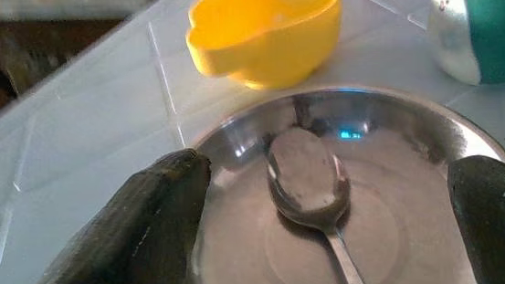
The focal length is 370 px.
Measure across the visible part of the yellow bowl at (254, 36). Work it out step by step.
True size ≈ 9.7 cm
Opposite edges: (192, 57), (340, 9)
Apparent size = sqrt((340 - 192)^2 + (57 - 9)^2) = 156 px
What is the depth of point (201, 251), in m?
0.17
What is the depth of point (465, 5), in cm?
20.5
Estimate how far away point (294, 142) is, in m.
0.21
